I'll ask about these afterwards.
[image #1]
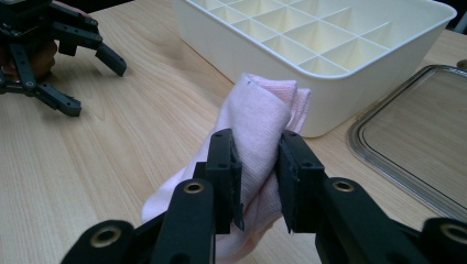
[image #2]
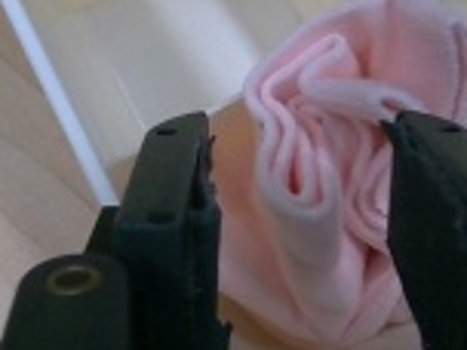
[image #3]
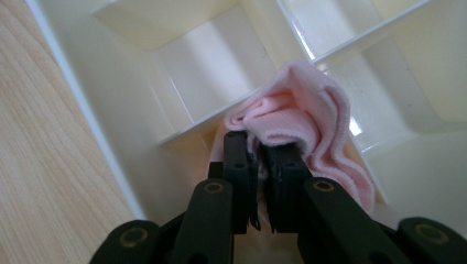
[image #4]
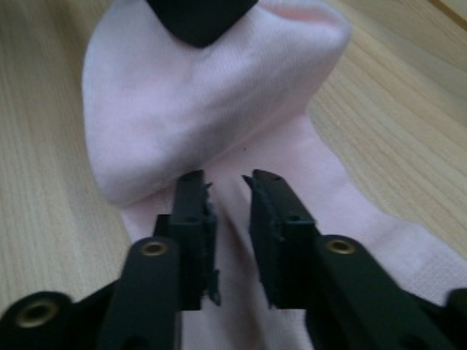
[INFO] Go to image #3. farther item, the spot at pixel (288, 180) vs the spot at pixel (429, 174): The spot at pixel (429, 174).
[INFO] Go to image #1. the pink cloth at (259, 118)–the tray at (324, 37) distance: 25.7 cm.
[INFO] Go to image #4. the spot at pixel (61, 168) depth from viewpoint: 12.4 cm.
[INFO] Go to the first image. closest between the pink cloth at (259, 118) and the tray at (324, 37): The pink cloth.
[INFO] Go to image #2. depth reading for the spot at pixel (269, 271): 14.0 cm.
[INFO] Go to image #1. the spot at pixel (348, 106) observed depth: 21.5 cm.
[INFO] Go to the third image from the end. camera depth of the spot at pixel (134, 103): 18.6 cm.
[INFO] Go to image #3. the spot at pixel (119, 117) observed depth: 7.6 cm.
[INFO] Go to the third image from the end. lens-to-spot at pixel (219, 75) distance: 18.8 cm.
